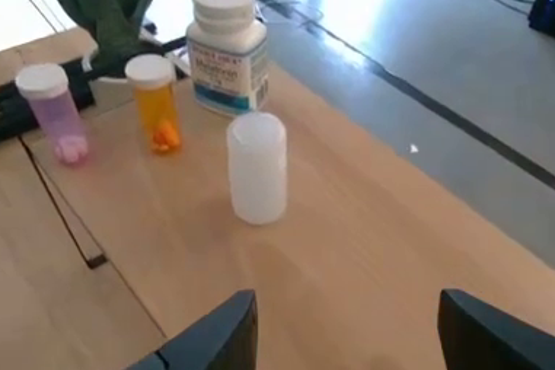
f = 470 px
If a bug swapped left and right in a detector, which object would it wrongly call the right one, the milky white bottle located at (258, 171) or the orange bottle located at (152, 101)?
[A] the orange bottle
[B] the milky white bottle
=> [A]
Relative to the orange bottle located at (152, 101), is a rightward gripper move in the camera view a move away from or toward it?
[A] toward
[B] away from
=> [B]
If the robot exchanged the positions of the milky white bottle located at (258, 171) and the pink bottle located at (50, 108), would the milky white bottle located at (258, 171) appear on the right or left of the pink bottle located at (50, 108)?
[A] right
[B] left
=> [B]
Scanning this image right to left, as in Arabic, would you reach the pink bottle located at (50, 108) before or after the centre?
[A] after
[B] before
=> [A]
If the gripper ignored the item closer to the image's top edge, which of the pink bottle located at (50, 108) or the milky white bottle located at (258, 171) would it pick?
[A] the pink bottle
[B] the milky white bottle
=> [B]
